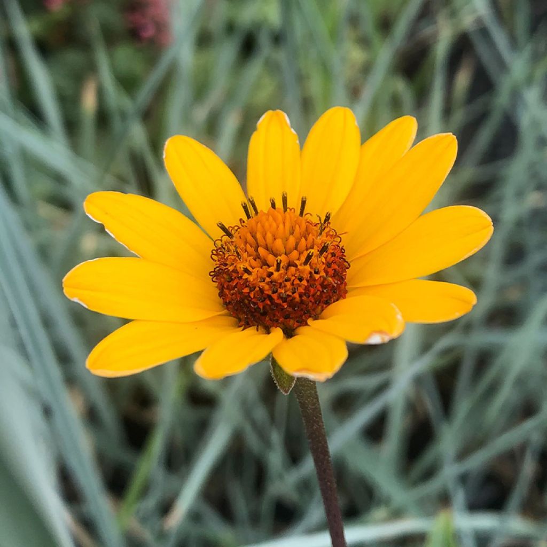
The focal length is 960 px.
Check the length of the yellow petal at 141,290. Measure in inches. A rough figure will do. 1 inch, roughly.
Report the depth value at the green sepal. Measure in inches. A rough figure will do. Close to 5 inches.
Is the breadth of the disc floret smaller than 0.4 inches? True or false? false
